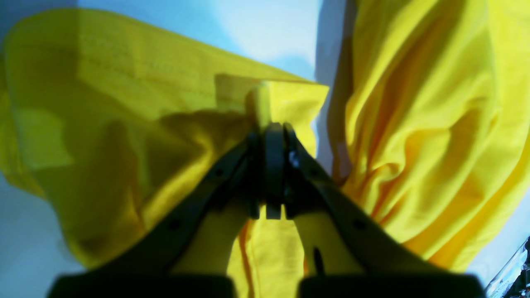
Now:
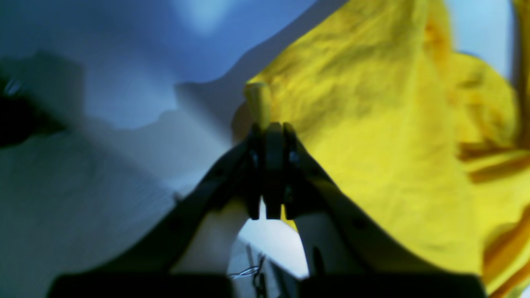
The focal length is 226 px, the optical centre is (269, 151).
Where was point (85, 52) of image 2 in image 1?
out of view
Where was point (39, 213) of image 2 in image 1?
out of view
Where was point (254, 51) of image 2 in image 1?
out of view
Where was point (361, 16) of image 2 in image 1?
out of view
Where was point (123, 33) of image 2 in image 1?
out of view
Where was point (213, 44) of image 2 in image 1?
out of view
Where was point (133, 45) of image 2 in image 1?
out of view
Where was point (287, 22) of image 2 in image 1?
out of view
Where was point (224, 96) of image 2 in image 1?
out of view
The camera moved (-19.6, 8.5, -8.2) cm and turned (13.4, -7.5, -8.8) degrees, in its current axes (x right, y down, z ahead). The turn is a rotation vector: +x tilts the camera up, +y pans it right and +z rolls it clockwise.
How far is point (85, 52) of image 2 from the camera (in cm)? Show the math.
Match in image 1: out of view, so can't triangulate
Depth ≈ 14.1 cm
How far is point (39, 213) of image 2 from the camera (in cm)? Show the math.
Match in image 1: out of view, so can't triangulate
Depth ≈ 73.6 cm
